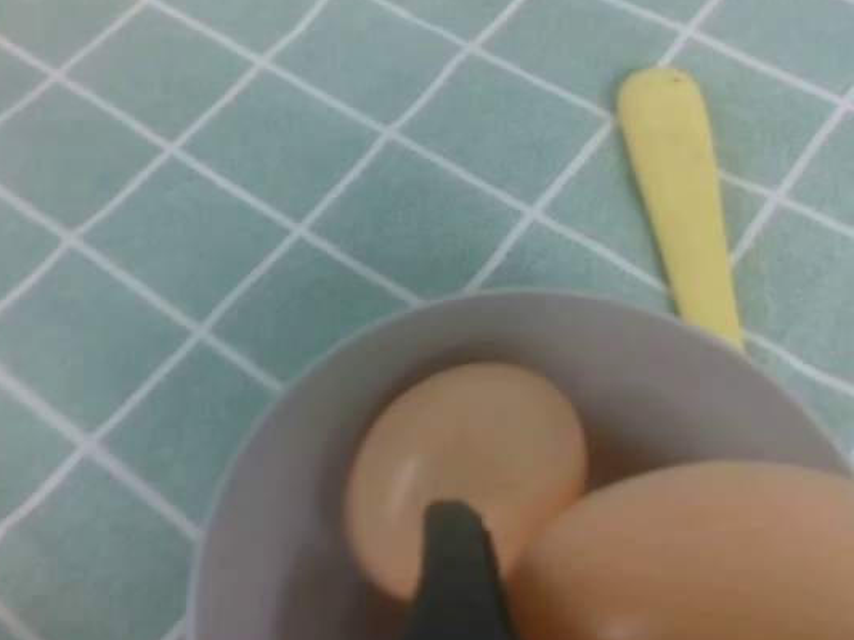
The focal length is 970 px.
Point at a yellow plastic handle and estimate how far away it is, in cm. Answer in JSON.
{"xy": [681, 180], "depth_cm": 26.4}
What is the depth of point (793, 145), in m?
0.28
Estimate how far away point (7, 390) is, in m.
0.26
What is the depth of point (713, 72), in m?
0.29
